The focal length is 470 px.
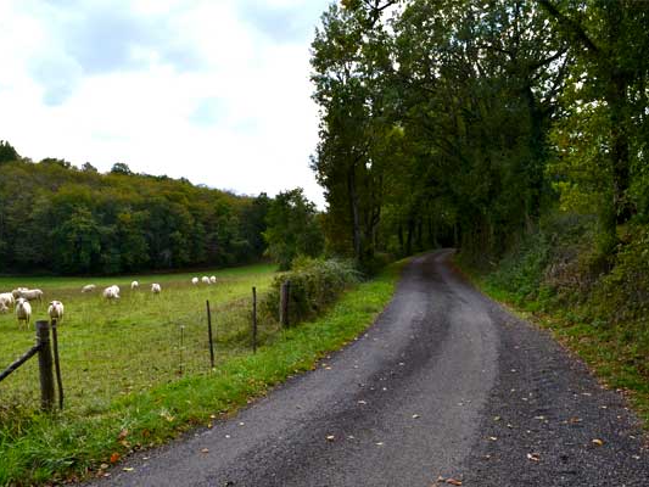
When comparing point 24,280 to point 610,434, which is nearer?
point 610,434

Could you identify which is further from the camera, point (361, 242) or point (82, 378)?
point (361, 242)

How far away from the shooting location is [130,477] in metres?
5.17

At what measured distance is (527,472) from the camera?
5.04m

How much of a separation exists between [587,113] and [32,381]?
14947 millimetres

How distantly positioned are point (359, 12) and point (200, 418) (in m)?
10.2

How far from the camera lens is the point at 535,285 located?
58.2 ft

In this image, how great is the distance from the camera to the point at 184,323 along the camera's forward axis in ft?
58.3

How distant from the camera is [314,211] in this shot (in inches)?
1656

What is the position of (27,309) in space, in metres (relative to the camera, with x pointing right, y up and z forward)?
(-11.96, -2.67, 18.89)

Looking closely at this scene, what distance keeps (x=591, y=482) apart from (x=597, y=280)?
10099 mm

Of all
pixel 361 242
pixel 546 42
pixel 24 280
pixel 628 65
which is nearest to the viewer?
pixel 628 65

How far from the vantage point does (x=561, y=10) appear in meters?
11.8

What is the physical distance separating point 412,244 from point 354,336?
4880 cm

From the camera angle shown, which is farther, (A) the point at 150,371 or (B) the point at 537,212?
(B) the point at 537,212

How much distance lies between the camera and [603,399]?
23.9ft

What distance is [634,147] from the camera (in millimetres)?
9179

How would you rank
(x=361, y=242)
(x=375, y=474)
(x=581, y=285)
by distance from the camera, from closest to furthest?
(x=375, y=474) < (x=581, y=285) < (x=361, y=242)

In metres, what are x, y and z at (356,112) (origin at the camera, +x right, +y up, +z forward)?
(1.80, 7.44, 26.81)

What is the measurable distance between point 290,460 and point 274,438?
698 mm

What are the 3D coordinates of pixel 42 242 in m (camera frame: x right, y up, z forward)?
(-39.48, 0.09, 65.58)

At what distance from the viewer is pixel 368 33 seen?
1404 cm

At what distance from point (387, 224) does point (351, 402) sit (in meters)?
48.3
